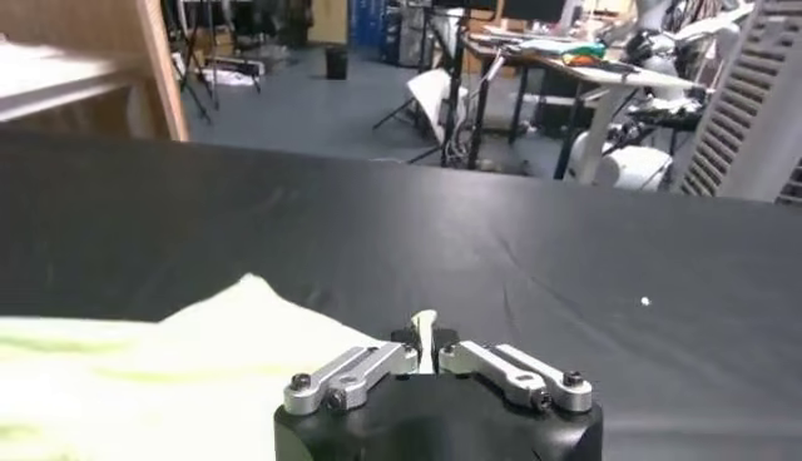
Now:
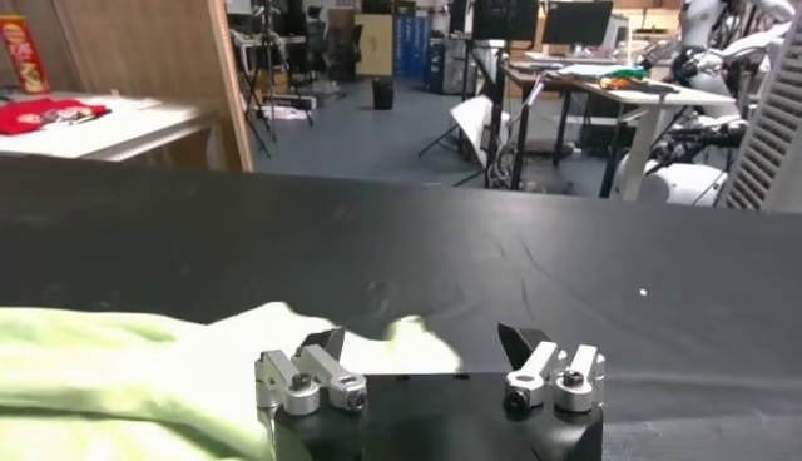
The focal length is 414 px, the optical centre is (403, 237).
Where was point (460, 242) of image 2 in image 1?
[426, 235]
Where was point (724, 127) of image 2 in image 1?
[682, 110]
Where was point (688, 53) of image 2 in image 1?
[644, 34]
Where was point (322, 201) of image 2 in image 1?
[255, 179]
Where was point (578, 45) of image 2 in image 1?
[536, 22]
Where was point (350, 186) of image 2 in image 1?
[291, 161]
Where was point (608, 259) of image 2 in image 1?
[599, 258]
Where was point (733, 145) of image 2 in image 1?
[689, 129]
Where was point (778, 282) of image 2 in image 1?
[785, 286]
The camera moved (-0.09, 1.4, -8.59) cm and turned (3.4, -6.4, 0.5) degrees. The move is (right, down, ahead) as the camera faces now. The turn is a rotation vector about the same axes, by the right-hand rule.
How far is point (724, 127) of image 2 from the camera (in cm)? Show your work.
Same point in image 1: (682, 110)
Lens distortion: small
Without the rotation = (682, 110) rotated by (-3.4, 6.4, -0.5) degrees = (748, 124)
Shift in x = 748 - 724 = 24 px
Pixels from centre = 748 - 403 = 345 px
Depth = (focal length · move right - pixels from centre · move ahead) / shift = (414 · (-0.09) - 345 · (-8.59)) / 24 = (-37.26 - (-2963.55)) / 24 = 2926.29 / 24 = 121.9 cm
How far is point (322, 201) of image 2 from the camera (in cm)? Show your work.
Same point in image 1: (255, 179)
Lens distortion: small
Without the rotation = (255, 179) rotated by (-3.4, 6.4, -0.5) degrees = (306, 206)
Shift in x = 306 - 322 = -16 px
Pixels from centre = 306 - 403 = -97 px
Depth = (focal length · move right - pixels from centre · move ahead) / shift = (414 · (-0.09) - (-97) · (-8.59)) / (-16) = (-37.26 - 833.23) / (-16) = -870.49 / (-16) = 54.4 cm
